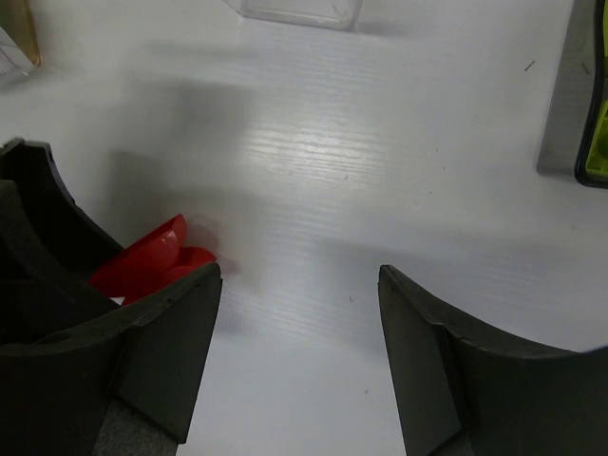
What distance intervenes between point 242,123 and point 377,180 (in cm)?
9.3

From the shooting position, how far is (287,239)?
23.9 cm

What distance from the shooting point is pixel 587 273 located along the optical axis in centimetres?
19.6

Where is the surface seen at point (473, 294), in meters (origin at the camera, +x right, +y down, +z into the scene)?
(0.093, 0.039, 0.213)

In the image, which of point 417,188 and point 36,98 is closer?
point 417,188

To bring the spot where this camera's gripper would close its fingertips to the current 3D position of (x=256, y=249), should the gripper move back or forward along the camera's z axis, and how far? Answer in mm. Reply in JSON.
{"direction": "forward", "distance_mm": 97}

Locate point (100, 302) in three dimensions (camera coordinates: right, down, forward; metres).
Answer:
(-0.100, 0.036, 0.174)

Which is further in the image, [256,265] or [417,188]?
[256,265]

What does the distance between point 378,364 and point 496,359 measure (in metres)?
0.193

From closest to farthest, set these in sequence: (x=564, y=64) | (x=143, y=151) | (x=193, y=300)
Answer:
(x=193, y=300) < (x=564, y=64) < (x=143, y=151)

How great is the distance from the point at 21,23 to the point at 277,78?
0.200 meters

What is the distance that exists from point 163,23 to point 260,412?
0.273m

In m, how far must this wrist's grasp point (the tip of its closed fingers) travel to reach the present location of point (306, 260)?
0.089

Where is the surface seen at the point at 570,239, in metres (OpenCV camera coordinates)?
(0.137, 0.008, 0.196)

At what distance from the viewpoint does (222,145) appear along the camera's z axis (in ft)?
0.794

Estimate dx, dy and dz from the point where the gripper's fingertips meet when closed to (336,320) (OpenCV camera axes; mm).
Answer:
(21, 42, 89)

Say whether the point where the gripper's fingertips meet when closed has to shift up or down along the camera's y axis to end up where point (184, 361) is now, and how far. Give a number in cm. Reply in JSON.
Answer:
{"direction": "down", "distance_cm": 2.1}

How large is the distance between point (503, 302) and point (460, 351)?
16.4cm

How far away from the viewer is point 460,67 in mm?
199

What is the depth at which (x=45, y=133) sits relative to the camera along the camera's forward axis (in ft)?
0.916

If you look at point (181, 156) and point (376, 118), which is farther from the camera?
point (181, 156)

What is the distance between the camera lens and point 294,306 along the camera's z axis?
0.801 ft

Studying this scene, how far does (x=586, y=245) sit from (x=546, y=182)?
3.9cm

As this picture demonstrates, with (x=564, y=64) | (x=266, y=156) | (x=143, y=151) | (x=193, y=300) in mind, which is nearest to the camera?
(x=193, y=300)

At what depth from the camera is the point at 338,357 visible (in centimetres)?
24.1

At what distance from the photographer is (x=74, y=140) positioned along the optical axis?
273 mm

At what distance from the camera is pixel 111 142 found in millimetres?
265
